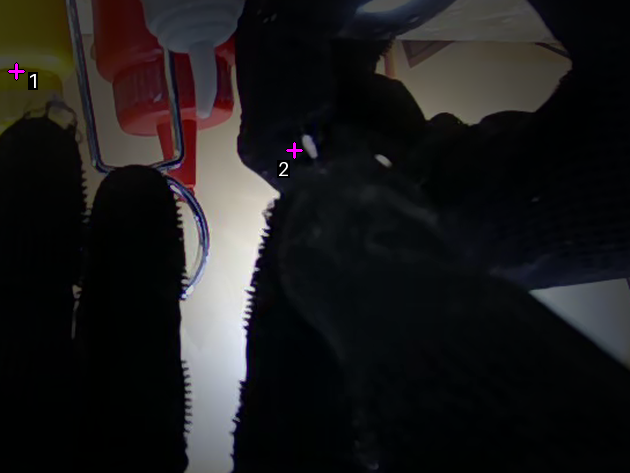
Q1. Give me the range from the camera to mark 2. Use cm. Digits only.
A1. 16.5

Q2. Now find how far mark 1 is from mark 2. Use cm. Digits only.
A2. 7.9

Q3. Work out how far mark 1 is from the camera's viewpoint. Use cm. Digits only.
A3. 16.1

